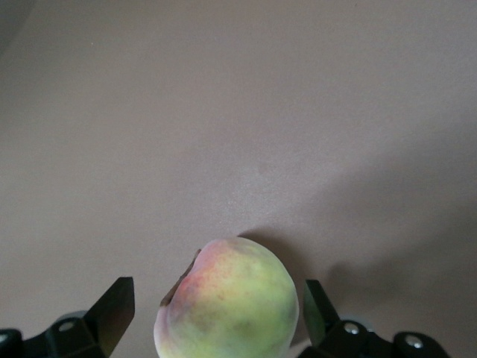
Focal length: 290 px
How far to the left or right of where the gripper is pointing is the peach located at (231, 307), in centimetres?
Answer: right: 0.6 cm
Report the depth value at the peach located at (231, 307). Use centimetres.
Answer: 13.4 cm
